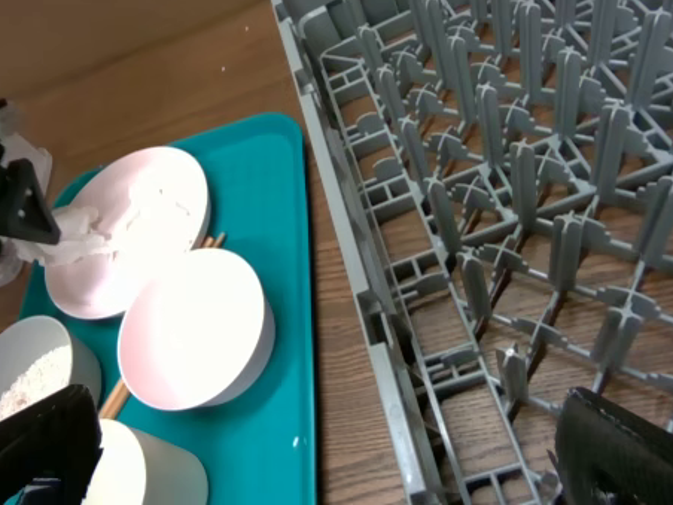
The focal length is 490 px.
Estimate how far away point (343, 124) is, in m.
0.438
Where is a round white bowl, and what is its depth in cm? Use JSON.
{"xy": [198, 328], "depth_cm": 38.1}
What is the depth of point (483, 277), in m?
0.271
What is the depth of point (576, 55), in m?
0.285
